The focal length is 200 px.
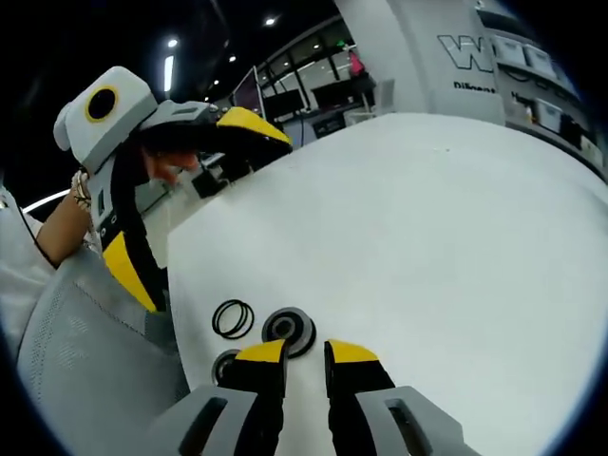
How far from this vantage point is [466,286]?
13.3 cm

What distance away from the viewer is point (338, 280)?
190mm

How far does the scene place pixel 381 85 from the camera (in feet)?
4.479

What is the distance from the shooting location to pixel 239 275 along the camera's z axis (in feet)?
0.789

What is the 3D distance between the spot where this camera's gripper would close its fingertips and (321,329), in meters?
0.034

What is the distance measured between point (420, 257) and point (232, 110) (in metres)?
0.200

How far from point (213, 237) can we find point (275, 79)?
4.405 meters

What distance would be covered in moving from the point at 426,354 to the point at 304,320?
0.320ft

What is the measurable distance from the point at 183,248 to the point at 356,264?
1.133 ft

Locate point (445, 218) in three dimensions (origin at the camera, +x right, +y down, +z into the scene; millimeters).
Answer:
(166, -26, 200)

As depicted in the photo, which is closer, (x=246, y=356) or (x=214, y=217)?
(x=246, y=356)

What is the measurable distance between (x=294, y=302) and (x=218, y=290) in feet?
0.366

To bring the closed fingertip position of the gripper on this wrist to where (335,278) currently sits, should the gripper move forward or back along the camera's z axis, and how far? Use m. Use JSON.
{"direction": "forward", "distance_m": 0.067}

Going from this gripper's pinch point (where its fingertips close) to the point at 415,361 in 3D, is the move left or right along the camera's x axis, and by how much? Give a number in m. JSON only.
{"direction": "right", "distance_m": 0.074}

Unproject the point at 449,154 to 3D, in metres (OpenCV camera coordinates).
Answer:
(0.304, -0.183, 0.319)

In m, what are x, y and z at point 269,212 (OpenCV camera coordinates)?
(-0.065, -0.049, 0.343)

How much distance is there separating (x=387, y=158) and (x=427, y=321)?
1.145 ft

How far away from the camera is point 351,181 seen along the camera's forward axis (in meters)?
0.335

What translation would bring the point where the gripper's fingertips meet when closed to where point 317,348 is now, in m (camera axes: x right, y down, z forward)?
(0.005, 0.024, 0.019)

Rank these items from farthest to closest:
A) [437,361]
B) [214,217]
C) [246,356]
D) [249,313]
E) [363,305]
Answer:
[214,217] > [249,313] > [363,305] > [437,361] > [246,356]

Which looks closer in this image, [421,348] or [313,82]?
[421,348]

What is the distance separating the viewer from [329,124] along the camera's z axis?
183.2cm

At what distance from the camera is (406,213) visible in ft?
0.758

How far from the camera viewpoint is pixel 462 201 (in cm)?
20.9

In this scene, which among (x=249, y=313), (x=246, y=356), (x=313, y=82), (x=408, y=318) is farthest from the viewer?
(x=313, y=82)

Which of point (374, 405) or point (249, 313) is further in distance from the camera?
point (249, 313)

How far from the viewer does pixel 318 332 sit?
15.5 centimetres
